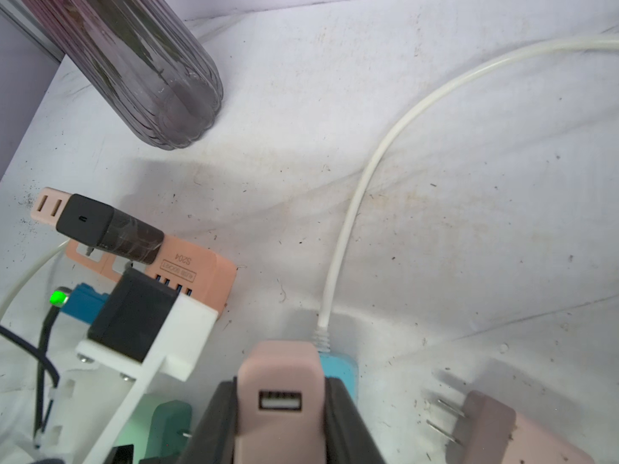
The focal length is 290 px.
Prompt: What's the camera depth reading for the pink USB plug near x=278, y=372?
Response: 81 mm

Prompt: distance from the spot at pixel x=205, y=219 to the pink USB plug near x=278, y=372?
Response: 196 mm

Prompt: Estimate the camera's range to the spot at pixel x=253, y=94.
Response: 284 mm

Prompt: From the viewpoint of this shot, is the spot at pixel x=89, y=70 under 110 mm away? Reply YES or NO.
Response: NO

Prompt: depth from camera for the spot at pixel x=205, y=219
Response: 251 mm

Prompt: Of the spot at pixel x=88, y=334 and the spot at pixel x=582, y=301, which has the smaller depth?
Response: The spot at pixel x=88, y=334

Prompt: Camera distance of the spot at pixel x=527, y=2?
Response: 249 mm

Prompt: What is the distance between the camera and the spot at pixel x=551, y=460?
Response: 142 mm

